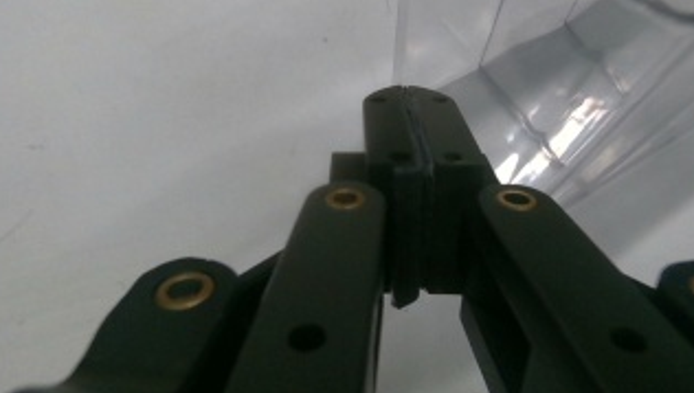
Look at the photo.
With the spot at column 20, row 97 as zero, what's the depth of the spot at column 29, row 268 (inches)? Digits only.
-1.0

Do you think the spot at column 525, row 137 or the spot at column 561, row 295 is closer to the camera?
spot at column 561, row 295

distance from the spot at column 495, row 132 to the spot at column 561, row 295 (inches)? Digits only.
4.4

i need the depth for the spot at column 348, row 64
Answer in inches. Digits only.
6.9

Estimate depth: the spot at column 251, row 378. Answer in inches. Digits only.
2.0

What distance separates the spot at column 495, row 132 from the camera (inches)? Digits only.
6.4

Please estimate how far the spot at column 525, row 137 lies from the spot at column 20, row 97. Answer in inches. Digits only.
7.0

